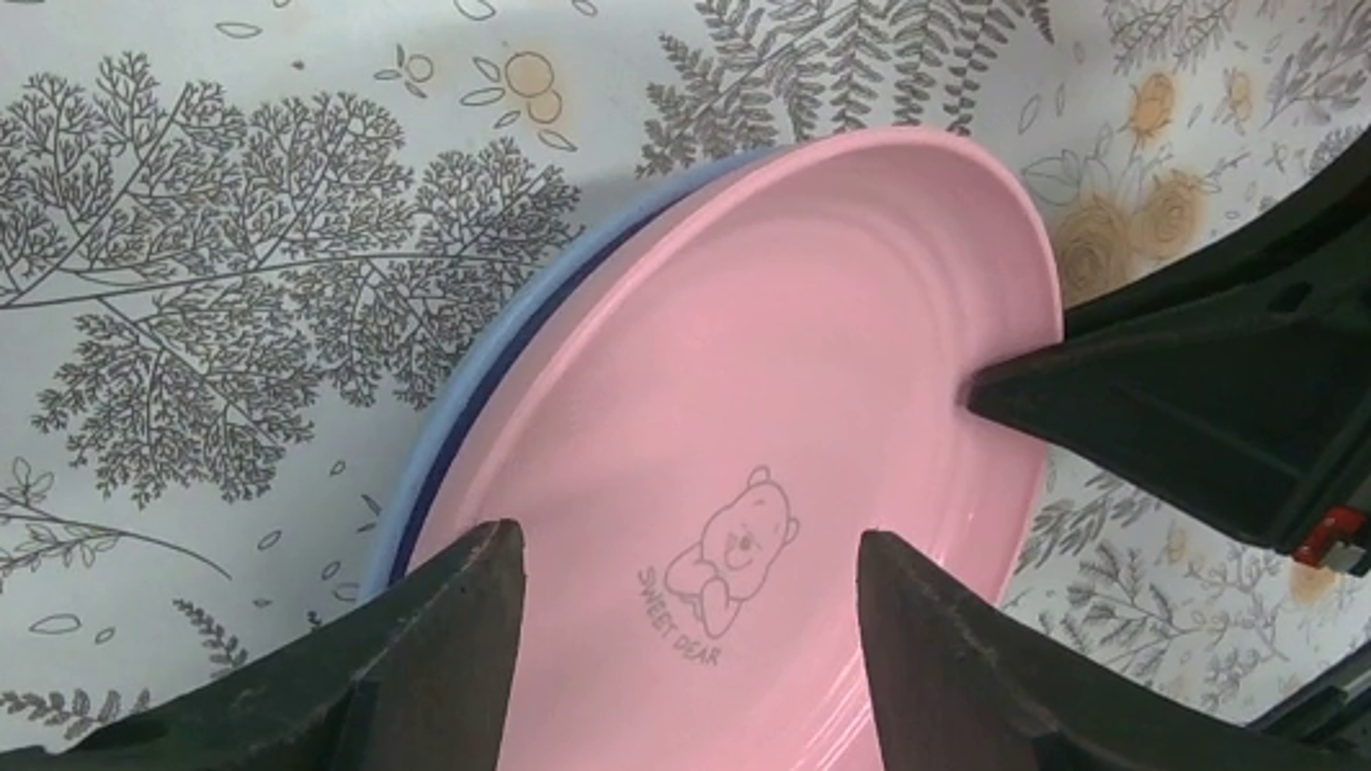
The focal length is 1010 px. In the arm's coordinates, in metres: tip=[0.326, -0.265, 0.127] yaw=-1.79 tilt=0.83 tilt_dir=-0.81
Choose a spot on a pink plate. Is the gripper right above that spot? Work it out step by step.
Pink plate: at (735, 403)
Spot straight below the gripper: (548, 470)
Gap right in the picture ≈ 0.049 m
Gap up in the picture ≈ 0.007 m
Picture right, in the arm's axes = (cos(yaw), sin(yaw)) = (cos(-1.79), sin(-1.79)) = (-0.217, -0.976)
Picture up, in the arm's axes = (-sin(yaw), cos(yaw)) = (0.976, -0.217)
Move = gap right * picture right + gap up * picture up = 0.049 * (-0.217, -0.976) + 0.007 * (0.976, -0.217) = (-0.004, -0.049) m
New position = tip + move = (0.326, -0.265) + (-0.004, -0.049) = (0.322, -0.314) m
Distance to move = sqrt((-0.004)^2 + (-0.049)^2) = 0.049 m
Lined up (within 0.02 m)? 0.049 >= 0.02, so no
